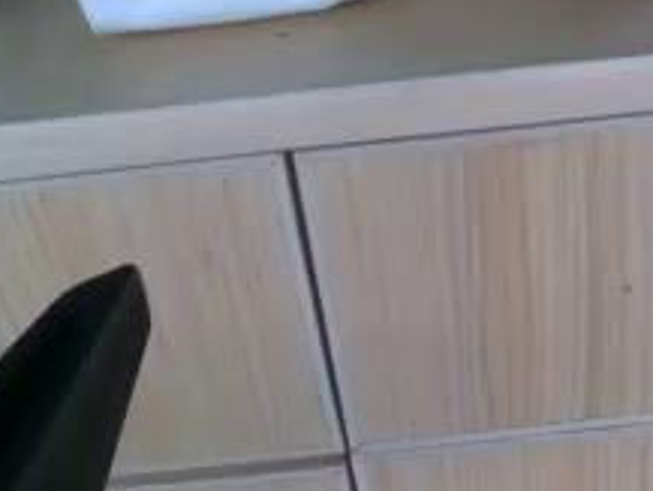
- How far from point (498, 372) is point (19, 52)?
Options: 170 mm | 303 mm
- 170 mm
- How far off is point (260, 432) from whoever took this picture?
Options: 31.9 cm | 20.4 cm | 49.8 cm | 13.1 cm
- 31.9 cm
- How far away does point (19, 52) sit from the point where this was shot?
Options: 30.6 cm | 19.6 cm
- 30.6 cm
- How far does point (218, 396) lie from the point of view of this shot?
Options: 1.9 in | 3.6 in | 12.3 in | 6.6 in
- 12.3 in
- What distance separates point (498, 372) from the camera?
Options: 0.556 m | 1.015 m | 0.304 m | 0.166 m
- 0.304 m
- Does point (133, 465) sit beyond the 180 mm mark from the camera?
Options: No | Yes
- Yes
